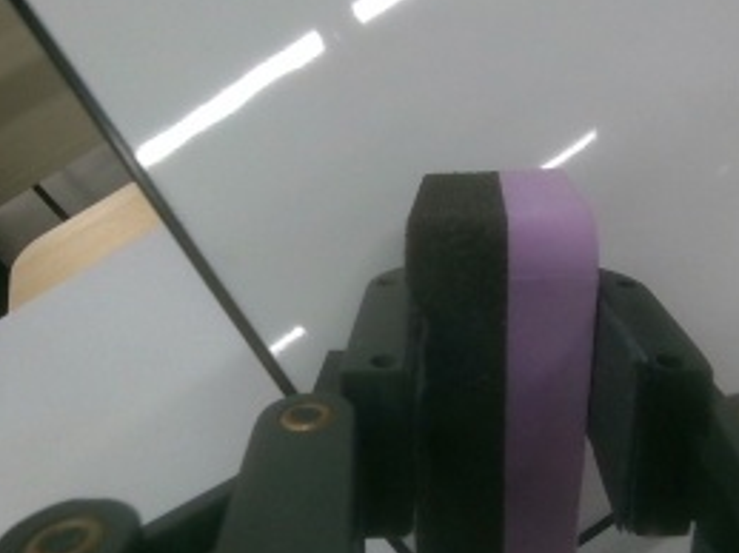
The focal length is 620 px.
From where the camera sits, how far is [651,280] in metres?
0.16

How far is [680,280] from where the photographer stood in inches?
6.22

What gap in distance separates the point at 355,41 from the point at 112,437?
222mm

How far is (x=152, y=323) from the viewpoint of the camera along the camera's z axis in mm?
326

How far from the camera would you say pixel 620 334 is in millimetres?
80

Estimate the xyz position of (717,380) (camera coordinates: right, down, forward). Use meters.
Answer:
(0.096, 0.029, 0.161)

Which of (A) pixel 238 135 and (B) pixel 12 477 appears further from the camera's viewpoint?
(B) pixel 12 477

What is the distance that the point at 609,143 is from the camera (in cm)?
15.4

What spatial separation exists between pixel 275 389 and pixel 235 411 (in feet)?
0.06

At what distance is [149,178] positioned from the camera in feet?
0.50

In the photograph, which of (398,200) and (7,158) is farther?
(7,158)

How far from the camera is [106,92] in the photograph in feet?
0.50

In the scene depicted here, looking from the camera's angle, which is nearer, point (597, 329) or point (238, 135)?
point (597, 329)

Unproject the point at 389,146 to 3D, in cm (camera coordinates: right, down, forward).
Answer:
(0.5, -3.2, 15.3)

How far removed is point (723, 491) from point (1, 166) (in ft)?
5.05

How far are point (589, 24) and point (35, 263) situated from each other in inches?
16.18

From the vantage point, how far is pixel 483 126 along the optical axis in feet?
0.50

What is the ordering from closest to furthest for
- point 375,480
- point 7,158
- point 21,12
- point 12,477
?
1. point 375,480
2. point 21,12
3. point 12,477
4. point 7,158

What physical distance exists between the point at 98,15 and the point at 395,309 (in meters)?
0.11

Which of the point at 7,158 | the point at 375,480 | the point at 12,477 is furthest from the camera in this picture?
the point at 7,158

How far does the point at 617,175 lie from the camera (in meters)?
0.15

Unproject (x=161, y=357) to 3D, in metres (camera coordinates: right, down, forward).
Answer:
(-0.098, 0.039, 0.309)

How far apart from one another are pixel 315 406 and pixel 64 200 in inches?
76.15
